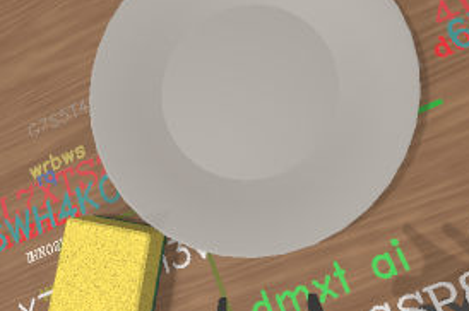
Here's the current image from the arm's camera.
Operator: In order to align with the sponge located at (103, 301), should the arm translate left or right?
Robot: left
Operator: In order to align with the spot at pixel (374, 81), should the arm translate left or right?
Robot: right
Operator: In order to align with the spot at pixel (209, 277), should the arm translate left or right?
Robot: left
